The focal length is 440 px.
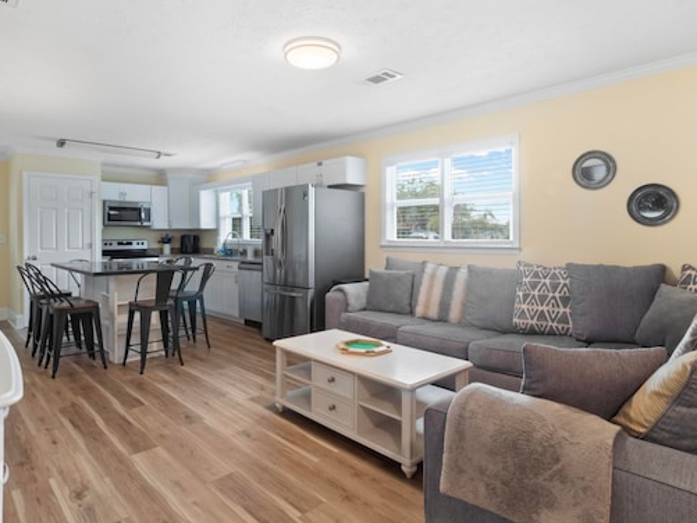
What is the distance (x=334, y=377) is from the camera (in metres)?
2.70

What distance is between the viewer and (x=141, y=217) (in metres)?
7.09

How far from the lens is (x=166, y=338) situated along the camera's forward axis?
14.0 ft

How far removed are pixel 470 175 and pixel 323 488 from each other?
3136 mm

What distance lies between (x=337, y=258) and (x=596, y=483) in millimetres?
3974

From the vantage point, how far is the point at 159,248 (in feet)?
25.6

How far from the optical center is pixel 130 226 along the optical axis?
23.1 feet

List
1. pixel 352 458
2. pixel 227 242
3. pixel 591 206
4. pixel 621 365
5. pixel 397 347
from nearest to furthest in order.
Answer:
pixel 621 365, pixel 352 458, pixel 397 347, pixel 591 206, pixel 227 242

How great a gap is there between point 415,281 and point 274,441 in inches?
82.7

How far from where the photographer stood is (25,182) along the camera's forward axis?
18.9 feet

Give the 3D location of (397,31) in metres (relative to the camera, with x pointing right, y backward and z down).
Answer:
(0.29, -2.62, -1.37)

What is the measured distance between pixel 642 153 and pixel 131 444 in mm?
3952

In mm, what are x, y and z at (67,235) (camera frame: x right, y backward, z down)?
(-3969, -6165, -365)

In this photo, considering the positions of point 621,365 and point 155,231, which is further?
point 155,231

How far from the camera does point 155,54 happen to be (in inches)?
114

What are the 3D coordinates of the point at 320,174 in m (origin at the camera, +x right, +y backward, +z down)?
(-0.34, -5.28, -1.04)

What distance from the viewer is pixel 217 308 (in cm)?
666

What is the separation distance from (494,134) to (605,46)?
125cm

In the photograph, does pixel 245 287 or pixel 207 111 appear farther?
pixel 245 287

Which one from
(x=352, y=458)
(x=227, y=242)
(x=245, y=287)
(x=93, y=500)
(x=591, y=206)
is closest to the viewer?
(x=93, y=500)

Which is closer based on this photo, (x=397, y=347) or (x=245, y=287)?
(x=397, y=347)

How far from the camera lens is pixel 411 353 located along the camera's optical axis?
2812mm

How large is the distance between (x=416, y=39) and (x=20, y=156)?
18.4 ft
